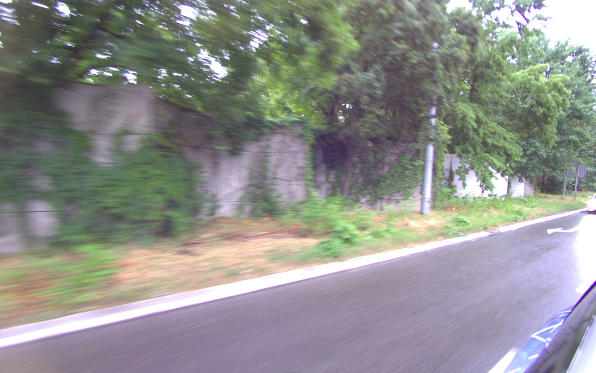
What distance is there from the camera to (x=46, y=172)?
600 cm

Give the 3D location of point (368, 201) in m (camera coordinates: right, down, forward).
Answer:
(3.20, 0.75, 13.23)

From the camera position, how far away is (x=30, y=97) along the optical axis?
5536mm

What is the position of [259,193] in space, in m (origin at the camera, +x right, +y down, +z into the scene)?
(-1.08, 0.30, 9.55)

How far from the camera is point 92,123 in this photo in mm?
6268

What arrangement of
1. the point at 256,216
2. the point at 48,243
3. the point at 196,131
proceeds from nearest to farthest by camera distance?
the point at 48,243 < the point at 196,131 < the point at 256,216

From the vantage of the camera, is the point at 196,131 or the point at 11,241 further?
the point at 196,131

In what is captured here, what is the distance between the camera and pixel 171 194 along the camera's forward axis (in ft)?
21.8

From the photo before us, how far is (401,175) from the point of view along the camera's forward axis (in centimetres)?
1299

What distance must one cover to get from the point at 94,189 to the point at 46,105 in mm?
1920

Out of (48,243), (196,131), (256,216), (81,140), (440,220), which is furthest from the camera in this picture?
(440,220)

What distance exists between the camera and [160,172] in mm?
6394

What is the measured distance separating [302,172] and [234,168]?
2.10 m

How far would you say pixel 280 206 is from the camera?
978cm

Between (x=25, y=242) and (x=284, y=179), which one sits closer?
(x=25, y=242)

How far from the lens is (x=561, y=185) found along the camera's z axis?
33422mm

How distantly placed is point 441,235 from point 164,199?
24.1ft

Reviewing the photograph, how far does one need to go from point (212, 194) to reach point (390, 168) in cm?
763

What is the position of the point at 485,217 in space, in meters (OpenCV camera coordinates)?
(7.60, 1.33, 12.26)

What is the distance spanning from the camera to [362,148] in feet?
34.9

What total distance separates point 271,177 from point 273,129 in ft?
4.82

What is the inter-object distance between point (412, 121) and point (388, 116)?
2.98 feet

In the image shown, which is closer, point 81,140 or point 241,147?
point 81,140
